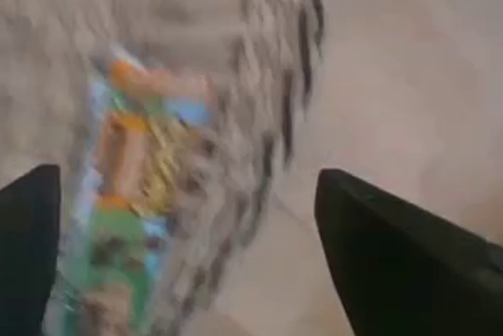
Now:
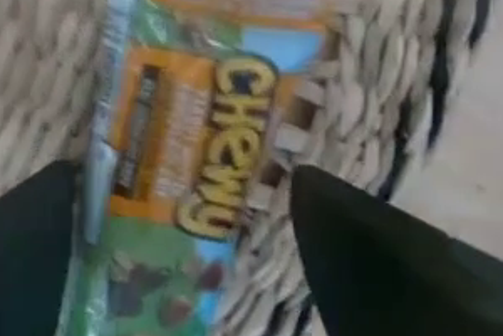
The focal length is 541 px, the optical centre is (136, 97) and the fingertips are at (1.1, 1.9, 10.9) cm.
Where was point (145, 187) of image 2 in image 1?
[117, 188]
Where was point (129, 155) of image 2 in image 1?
[108, 171]
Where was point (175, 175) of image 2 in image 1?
[134, 181]
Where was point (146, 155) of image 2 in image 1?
[118, 171]
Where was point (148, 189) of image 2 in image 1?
[119, 189]
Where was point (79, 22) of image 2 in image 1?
[72, 100]
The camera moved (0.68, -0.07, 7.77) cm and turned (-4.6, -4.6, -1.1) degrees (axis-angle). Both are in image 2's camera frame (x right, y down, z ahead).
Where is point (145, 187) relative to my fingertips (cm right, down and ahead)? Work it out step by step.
In image 1: (117, 188)
Lens distortion: small
Corrected for the turn = (117, 188) rotated by (4.6, 4.6, 1.1) degrees = (159, 144)
Parallax in y = 144 - 187 = -43 px
Pixels from centre = 144 - 97 = 47 px
Depth = (focal length * move down - pixels from centre * move ahead) / parallax = (541 * (-0.07) - 47 * 7.77) / (-43) = (-37.87 - 365.19) / (-43) = -403.06 / (-43) = 9.4 cm
Right of the camera = (x - centre x) * depth / focal length = (145 - 136) * 9.4 / 541 = 0.2 cm
Down from the camera = (y - centre y) * depth / focal length = (187 - 97) * 9.4 / 541 = 1.6 cm
From the fingertips = (right, down, depth) - fingertips = (0.2, 1.6, 9.4) - (1.1, 1.9, 10.9) = (-0.9, -0.3, -1.5) cm
Between the fingers? yes
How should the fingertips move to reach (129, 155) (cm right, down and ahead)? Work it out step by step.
In image 1: (108, 171)
Lens distortion: small
Corrected for the turn = (108, 171) rotated by (4.6, 4.6, 1.1) degrees = (151, 127)
Parallax in y = 127 - 155 = -28 px
Pixels from centre = 127 - 97 = 30 px
Depth = (focal length * move down - pixels from centre * move ahead) / parallax = (541 * (-0.07) - 30 * 7.77) / (-28) = (-37.87 - 233.1) / (-28) = -270.97 / (-28) = 9.7 cm
Right of the camera = (x - centre x) * depth / focal length = (129 - 136) * 9.7 / 541 = -0.1 cm
Down from the camera = (y - centre y) * depth / focal length = (155 - 97) * 9.7 / 541 = 1.0 cm
From the fingertips = (right, down, depth) - fingertips = (-0.1, 1.0, 9.7) - (1.1, 1.9, 10.9) = (-1.2, -0.9, -1.2) cm
Between the fingers? maybe
